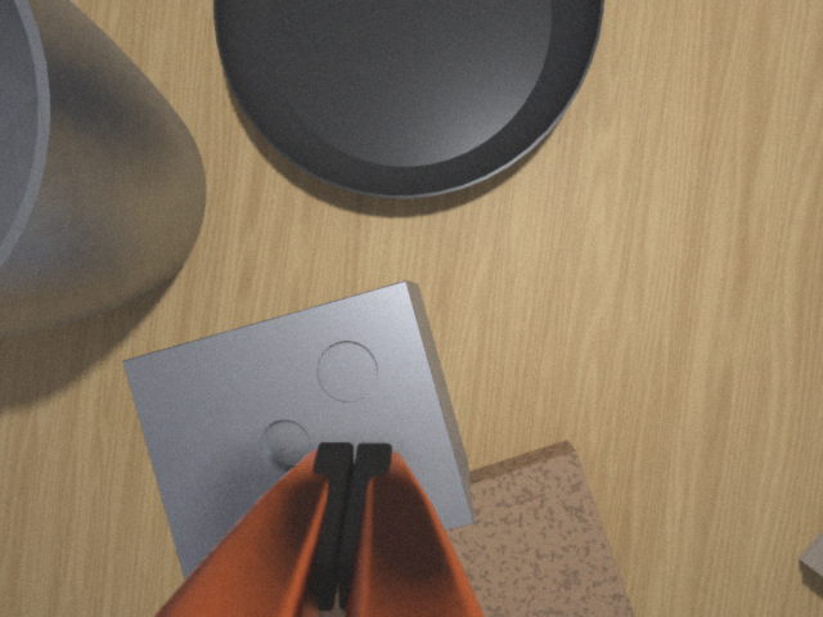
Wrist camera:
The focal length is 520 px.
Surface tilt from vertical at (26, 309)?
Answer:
2°
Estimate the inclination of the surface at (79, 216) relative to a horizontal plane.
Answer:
88°
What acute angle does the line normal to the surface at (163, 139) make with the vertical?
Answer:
83°
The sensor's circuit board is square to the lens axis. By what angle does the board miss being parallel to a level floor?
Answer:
5°
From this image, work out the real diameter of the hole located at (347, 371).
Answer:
2 cm
